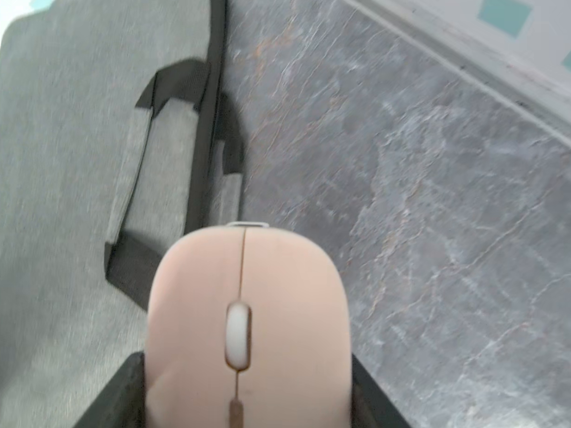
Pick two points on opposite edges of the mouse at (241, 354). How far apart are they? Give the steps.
Physical size ~ 5.2 cm
Endpoints: (145, 354), (351, 354)
Size in the image = 351 - 145 = 206 px
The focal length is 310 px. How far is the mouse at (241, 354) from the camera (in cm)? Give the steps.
Depth = focal length * physical size / size in the image = 310 * 5.2 / 206 = 7.8 cm
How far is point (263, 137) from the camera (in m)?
0.251
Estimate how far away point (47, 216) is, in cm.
28.6
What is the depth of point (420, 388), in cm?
17.8
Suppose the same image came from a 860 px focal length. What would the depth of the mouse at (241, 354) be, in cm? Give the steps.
Depth = focal length * physical size / size in the image = 860 * 5.2 / 206 = 21.7 cm
